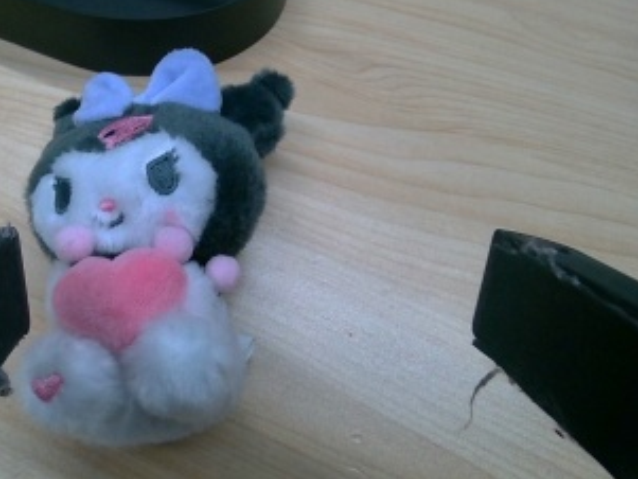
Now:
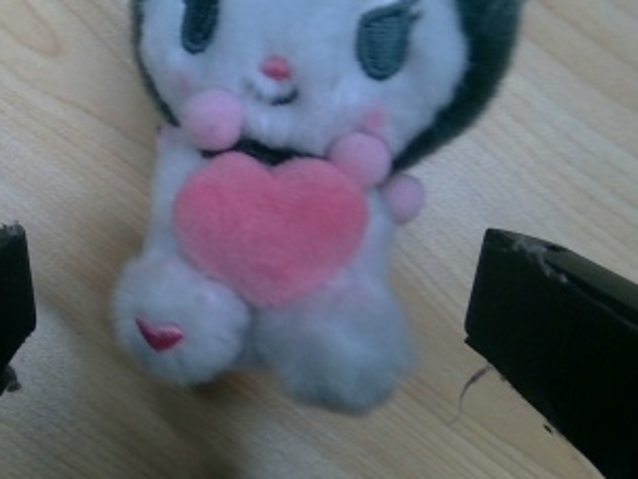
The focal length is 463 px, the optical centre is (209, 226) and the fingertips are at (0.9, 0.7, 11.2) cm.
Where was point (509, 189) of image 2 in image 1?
[347, 275]
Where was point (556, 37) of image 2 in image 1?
[336, 175]
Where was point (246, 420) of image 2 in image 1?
out of view
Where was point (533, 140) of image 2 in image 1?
[349, 239]
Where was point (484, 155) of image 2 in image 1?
[317, 256]
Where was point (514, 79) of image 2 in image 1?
[317, 204]
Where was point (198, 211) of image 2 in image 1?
[63, 291]
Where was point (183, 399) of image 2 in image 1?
out of view
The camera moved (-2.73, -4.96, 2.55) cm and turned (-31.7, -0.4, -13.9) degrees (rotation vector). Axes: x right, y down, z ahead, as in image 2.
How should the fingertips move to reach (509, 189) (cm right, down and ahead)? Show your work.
Same point in image 1: (347, 275)
Lens distortion: small
Without the rotation = (347, 275) rotated by (31.7, 0.4, 13.9) degrees = (378, 44)
Shift in y = 44 - 189 = -145 px
Pixels from centre = 44 - 226 = -182 px
Depth = (focal length * move down - pixels from centre * move ahead) / shift = (463 * (-4.96) - (-182) * 2.55) / (-145) = (-2296.48 - (-464.1)) / (-145) = -1832.38 / (-145) = 12.6 cm
Right of the camera = (x - centre x) * depth / focal length = (509 - 209) * 12.6 / 463 = 8.2 cm
Down from the camera = (y - centre y) * depth / focal length = (189 - 226) * 12.6 / 463 = -1.0 cm
From the fingertips = (right, down, depth) - fingertips = (8.2, -1.0, 12.6) - (0.9, 0.7, 11.2) = (7.3, -1.7, 1.4) cm
Between the fingers? no
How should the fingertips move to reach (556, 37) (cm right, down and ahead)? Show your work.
Same point in image 1: (336, 175)
Lens distortion: small
Without the rotation = (336, 175) rotated by (31.7, 0.4, 13.9) degrees = (416, -87)
Shift in x = 416 - 556 = -140 px
Pixels from centre = 416 - 209 = 207 px
Depth = (focal length * move right - pixels from centre * move ahead) / shift = (463 * (-2.73) - 207 * 2.55) / (-140) = (-1263.99 - 527.85) / (-140) = -1791.84 / (-140) = 12.8 cm
Right of the camera = (x - centre x) * depth / focal length = (556 - 209) * 12.8 / 463 = 9.6 cm
Down from the camera = (y - centre y) * depth / focal length = (37 - 226) * 12.8 / 463 = -5.2 cm
From the fingertips = (right, down, depth) - fingertips = (9.6, -5.2, 12.8) - (0.9, 0.7, 11.2) = (8.7, -5.9, 1.6) cm
Between the fingers? no
